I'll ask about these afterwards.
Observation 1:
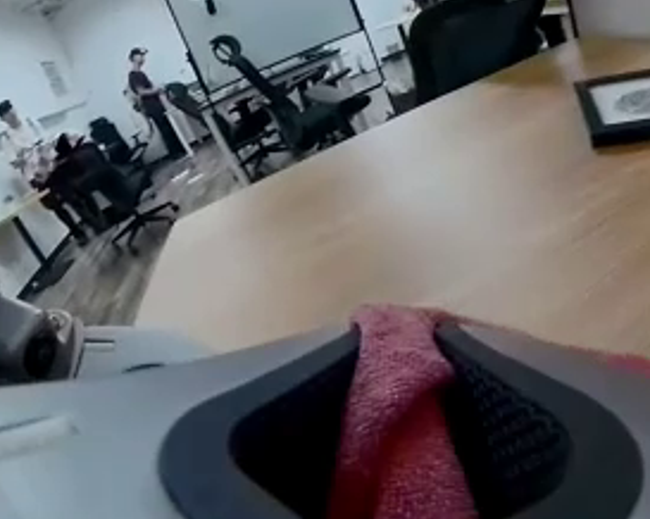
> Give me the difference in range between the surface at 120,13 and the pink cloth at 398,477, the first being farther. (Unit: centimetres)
434.0 cm
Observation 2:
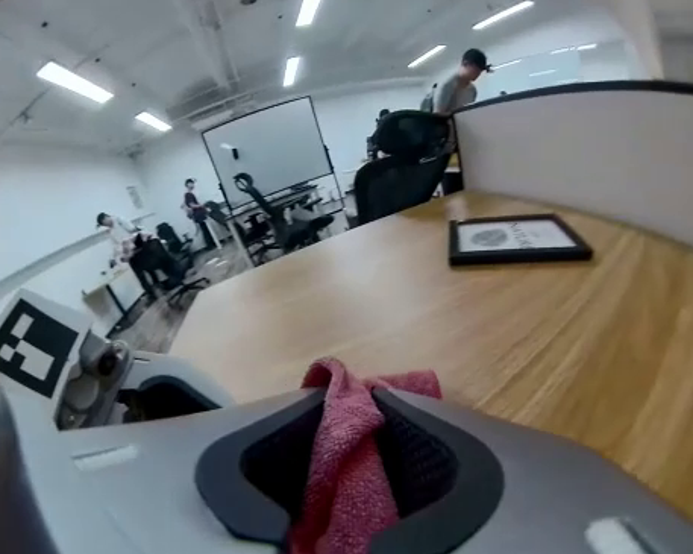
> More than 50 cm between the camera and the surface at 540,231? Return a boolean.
False
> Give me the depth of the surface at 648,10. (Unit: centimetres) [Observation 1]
32.9 cm
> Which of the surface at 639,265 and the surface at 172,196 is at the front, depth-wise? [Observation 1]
The surface at 639,265
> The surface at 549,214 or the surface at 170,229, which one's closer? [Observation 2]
The surface at 549,214
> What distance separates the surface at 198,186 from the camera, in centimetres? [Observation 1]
381.4 cm
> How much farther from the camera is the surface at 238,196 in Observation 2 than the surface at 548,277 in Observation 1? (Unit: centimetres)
217.9 cm
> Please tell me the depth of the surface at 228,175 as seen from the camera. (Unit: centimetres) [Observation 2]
225.1 cm
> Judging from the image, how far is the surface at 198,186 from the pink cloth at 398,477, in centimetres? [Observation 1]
404.9 cm
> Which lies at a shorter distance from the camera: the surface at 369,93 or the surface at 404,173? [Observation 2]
The surface at 404,173
